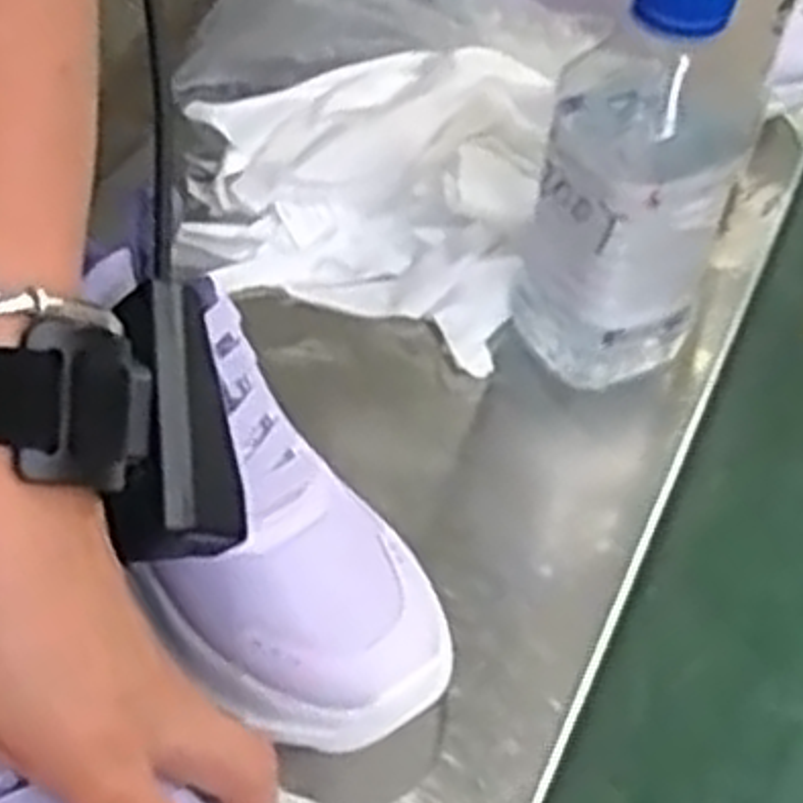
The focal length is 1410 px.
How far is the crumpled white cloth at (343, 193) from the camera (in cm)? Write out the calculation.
Opposite edges: (182, 223), (527, 223)
Physical size ≈ 14.2 cm
Size in pixels = 527 - 182 = 345 px
Distance = focal length × physical size / size in pixels = 1410 × 14.2 / 345 = 58.0 cm
